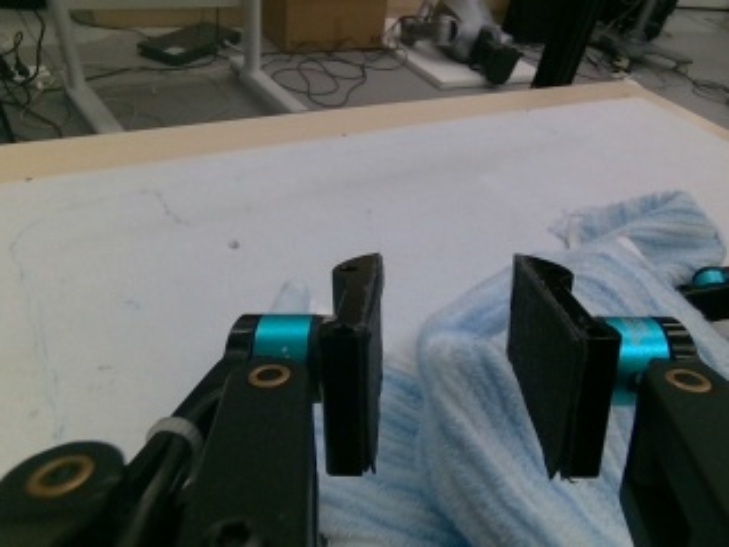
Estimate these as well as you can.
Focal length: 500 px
- the spot at pixel [511, 26] distance from viewpoint: 278.5 centimeters.
- true distance the spot at pixel [582, 452] to the spot at pixel [500, 39]: 253.3 centimeters.
- farther item, the spot at pixel [582, 452] vs the spot at pixel [89, 183]: The spot at pixel [89, 183].
- range to the spot at pixel [317, 242]: 27.6 centimeters.
- the spot at pixel [33, 288] observed depth: 22.7 centimeters.
- the spot at pixel [500, 39] camera distance: 226.7 centimeters.
- the spot at pixel [711, 23] camera range: 405.4 centimeters.
